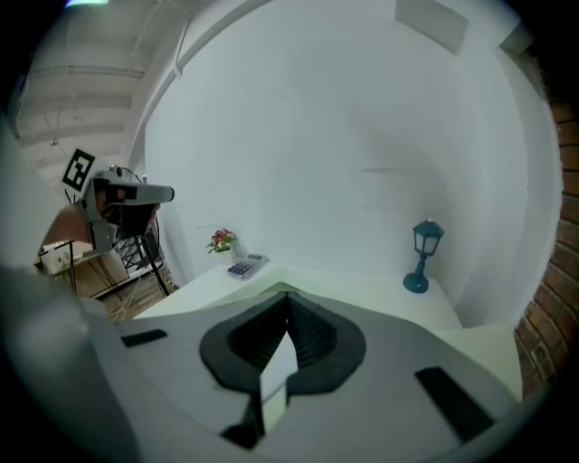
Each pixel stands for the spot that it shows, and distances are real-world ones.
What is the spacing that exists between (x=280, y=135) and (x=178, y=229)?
3.308 feet

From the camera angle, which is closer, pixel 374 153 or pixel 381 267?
pixel 374 153

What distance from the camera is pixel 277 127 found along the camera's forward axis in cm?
38.6

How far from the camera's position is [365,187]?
33.2cm

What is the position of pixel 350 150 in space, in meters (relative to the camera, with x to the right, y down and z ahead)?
(0.164, -0.210, 0.322)

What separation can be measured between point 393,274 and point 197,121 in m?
1.084

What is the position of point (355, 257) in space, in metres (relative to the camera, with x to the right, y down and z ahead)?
(0.203, 0.089, 0.388)

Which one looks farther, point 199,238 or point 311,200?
point 199,238

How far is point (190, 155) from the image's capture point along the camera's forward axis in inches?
24.11

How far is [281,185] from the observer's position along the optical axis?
1.430ft

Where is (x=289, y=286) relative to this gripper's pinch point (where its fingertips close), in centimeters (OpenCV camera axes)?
(0.6, 8.6, 20.4)

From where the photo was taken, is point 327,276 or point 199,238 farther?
point 199,238

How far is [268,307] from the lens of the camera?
0.082 meters

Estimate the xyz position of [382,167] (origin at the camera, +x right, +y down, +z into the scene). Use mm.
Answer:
(241, -157, 299)

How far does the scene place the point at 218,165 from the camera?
53.4 centimetres

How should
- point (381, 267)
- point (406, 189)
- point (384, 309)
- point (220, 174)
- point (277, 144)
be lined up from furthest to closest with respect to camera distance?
point (220, 174) > point (277, 144) > point (381, 267) > point (406, 189) > point (384, 309)

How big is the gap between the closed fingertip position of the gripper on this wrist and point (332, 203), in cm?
32.9

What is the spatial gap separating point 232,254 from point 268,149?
43.4 cm

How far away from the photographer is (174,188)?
780 millimetres

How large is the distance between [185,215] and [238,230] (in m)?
0.523

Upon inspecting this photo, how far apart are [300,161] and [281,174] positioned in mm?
76

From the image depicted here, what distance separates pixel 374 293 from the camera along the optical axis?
11.93 inches

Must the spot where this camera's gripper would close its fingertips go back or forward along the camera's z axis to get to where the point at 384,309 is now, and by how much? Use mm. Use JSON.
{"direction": "forward", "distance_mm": 142}

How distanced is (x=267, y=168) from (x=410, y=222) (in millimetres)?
467

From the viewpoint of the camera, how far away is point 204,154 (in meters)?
0.560

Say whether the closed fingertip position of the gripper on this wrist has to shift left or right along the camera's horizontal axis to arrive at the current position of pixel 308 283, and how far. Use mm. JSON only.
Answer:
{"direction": "right", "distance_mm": 65}

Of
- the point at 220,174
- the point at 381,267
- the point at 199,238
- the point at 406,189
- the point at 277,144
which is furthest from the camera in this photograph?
the point at 199,238
